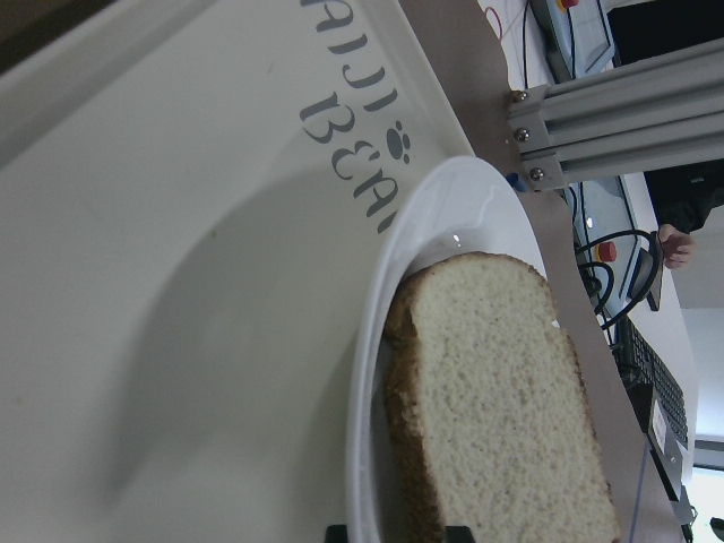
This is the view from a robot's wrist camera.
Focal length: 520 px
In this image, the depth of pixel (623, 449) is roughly 49.0 cm.
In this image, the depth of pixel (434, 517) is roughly 16.3 cm.
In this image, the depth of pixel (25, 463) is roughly 12.6 cm.
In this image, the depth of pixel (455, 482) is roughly 17.0 cm.
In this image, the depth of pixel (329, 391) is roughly 20.4 cm.
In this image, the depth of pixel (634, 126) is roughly 30.8 cm.
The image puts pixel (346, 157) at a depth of 22.0 cm.
